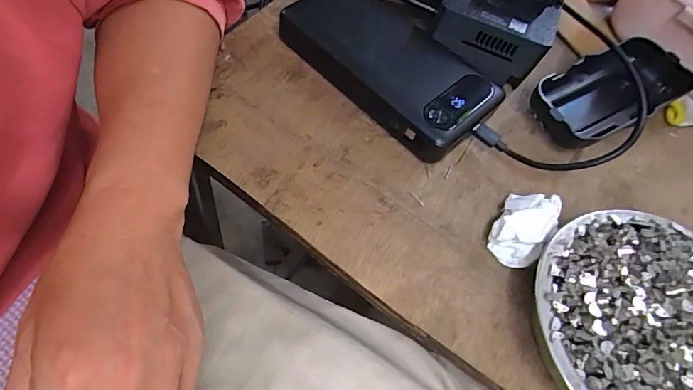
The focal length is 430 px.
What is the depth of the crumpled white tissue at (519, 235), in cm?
24.0
